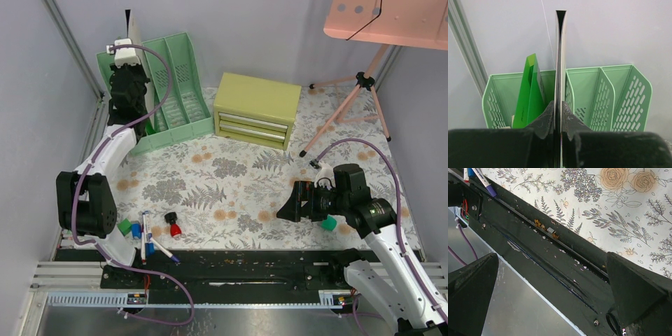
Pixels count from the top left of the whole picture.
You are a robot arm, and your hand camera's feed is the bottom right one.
Q: Distance the end effector must still advance to come level with the black rail at pixel (549, 244)?
A: about 13.6 centimeters
Q: Tell me the sideways distance I'd have to cover to line up with the black rail at pixel (549, 244).
A: left by 0.6 centimeters
